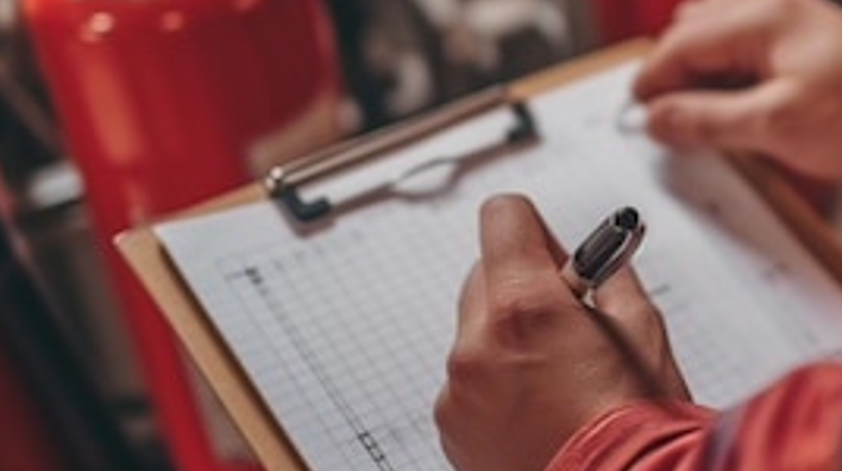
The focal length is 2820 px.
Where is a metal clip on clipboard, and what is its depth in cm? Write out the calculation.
Location: (394, 139)
Endpoints: (268, 196), (529, 111)
Size in the image = √((529 - 268)² + (196 - 111)²) = 274 px
Physical size ≈ 11.9 cm
Depth = focal length · physical size / size in the image = 2820 · 11.9 / 274 = 122.5 cm
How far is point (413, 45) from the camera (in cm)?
176.6
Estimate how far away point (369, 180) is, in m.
1.24
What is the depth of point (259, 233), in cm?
119.9
